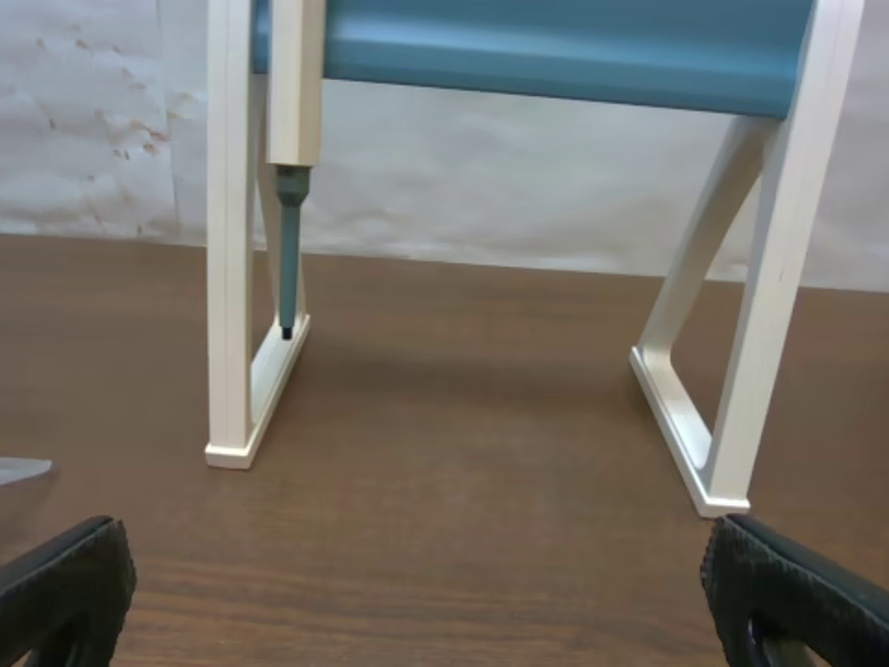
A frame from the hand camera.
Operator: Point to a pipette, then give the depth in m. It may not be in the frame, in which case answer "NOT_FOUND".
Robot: <287, 176>, 0.287 m
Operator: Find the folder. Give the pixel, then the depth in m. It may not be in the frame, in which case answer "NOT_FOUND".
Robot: NOT_FOUND
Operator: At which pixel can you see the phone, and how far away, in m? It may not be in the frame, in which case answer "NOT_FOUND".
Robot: NOT_FOUND
